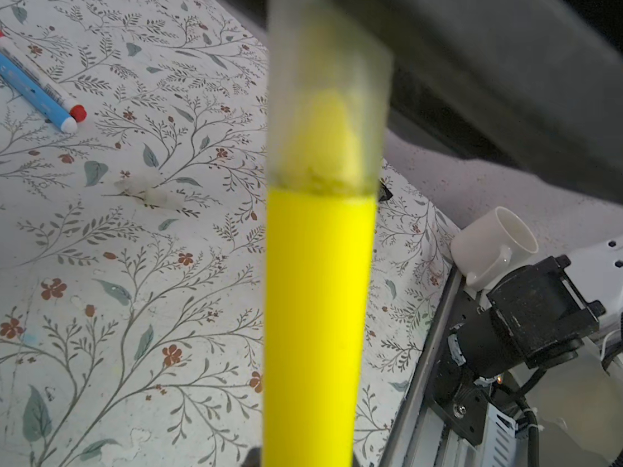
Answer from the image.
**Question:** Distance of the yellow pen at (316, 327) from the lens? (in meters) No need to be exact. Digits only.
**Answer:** 0.05

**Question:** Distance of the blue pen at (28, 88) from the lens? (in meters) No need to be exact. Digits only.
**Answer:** 0.35

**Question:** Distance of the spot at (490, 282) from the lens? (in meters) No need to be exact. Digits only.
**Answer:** 0.52

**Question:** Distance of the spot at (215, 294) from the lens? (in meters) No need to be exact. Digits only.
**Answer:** 0.34

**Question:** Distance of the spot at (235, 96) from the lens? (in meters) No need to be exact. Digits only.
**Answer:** 0.55

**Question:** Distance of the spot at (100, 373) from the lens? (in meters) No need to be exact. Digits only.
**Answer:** 0.25

